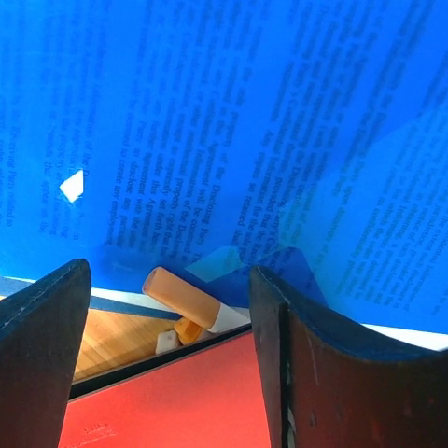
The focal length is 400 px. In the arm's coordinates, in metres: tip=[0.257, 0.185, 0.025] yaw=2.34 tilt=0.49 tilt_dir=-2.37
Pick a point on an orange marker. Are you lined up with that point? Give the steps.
Orange marker: at (188, 298)
Where the gripper would land: (168, 257)
Error right in the picture ≈ 0.007 m
Error up in the picture ≈ -0.013 m
Picture right, in the arm's axes = (cos(yaw), sin(yaw)) = (cos(2.34), sin(2.34)) = (-0.696, 0.718)
Picture up, in the arm's axes = (-sin(yaw), cos(yaw)) = (-0.718, -0.696)
Move = error right * picture right + error up * picture up = 0.007 * (-0.696, 0.718) + (-0.013) * (-0.718, -0.696) = (0.004, 0.014) m
Target = tip + move = (0.257, 0.185) + (0.004, 0.014) = (0.261, 0.199) m
Distance to move = sqrt(0.004^2 + 0.014^2) = 0.015 m
Lined up (within 0.02 m)? 0.015 < 0.02, so yes
